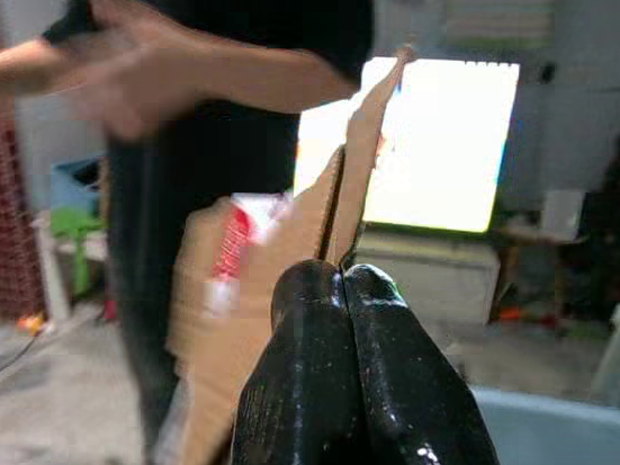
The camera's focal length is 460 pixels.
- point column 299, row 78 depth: 511 mm
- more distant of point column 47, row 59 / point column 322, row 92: point column 47, row 59
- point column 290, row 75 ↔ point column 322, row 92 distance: 46 mm
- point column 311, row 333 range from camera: 67 mm
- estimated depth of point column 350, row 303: 80 mm
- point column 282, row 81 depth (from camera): 504 mm
